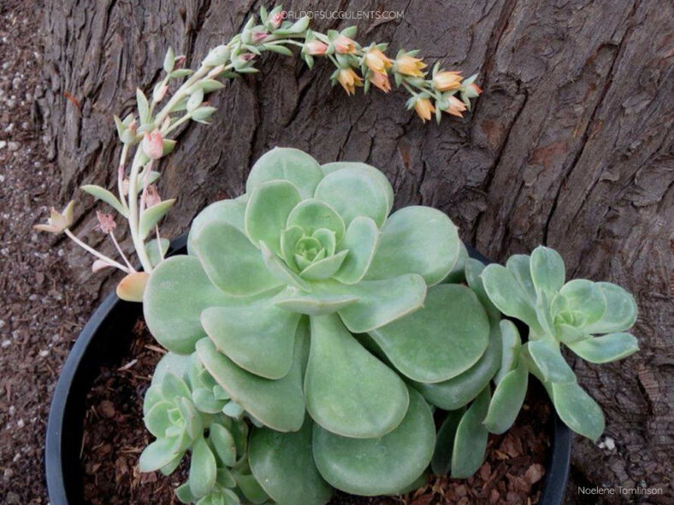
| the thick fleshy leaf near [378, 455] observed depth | 0.46 metres |
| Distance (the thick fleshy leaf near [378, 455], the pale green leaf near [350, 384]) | 0.04 metres |
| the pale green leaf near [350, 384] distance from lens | 0.45 metres |
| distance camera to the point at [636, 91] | 0.56 metres |
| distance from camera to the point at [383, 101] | 0.60 metres |
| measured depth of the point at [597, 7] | 0.54 metres |
